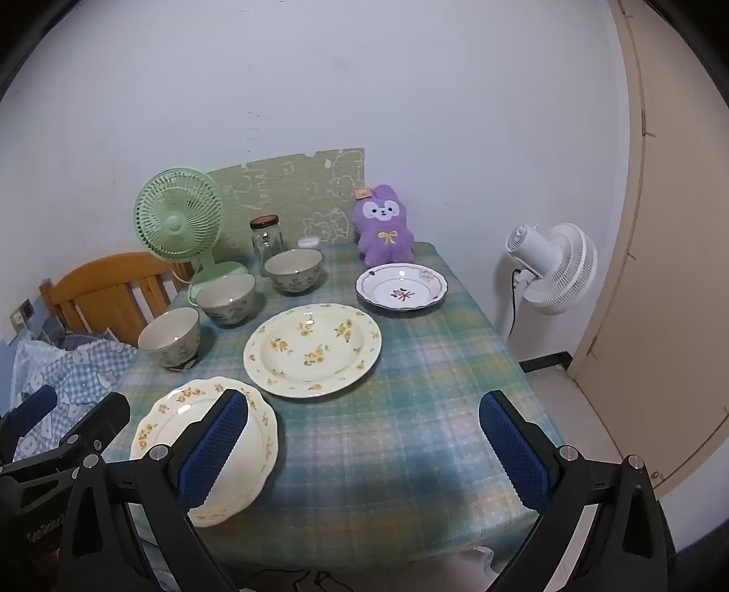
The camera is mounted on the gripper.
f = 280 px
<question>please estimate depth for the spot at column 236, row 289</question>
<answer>Maybe 53.1 cm.</answer>
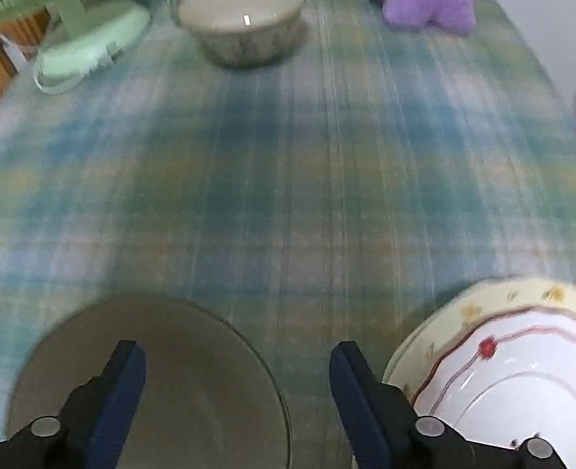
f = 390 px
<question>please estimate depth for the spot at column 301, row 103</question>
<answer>Maybe 34.6 cm.</answer>
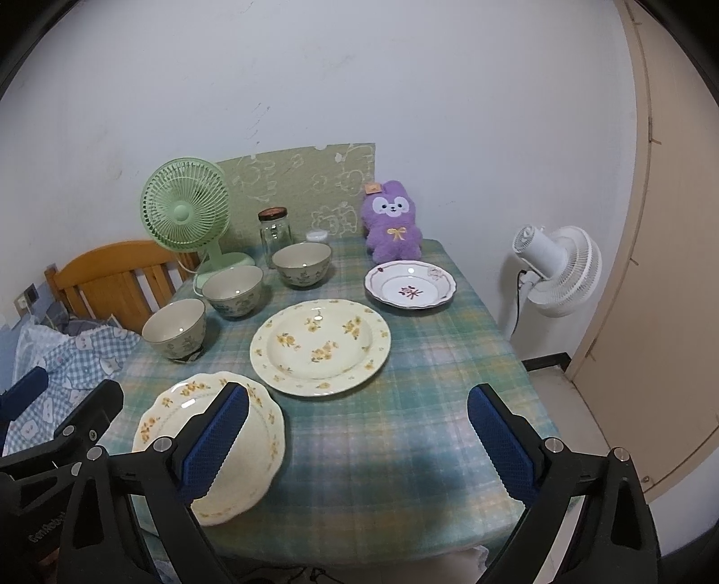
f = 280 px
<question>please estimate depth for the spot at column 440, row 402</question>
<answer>Maybe 33.3 cm.</answer>
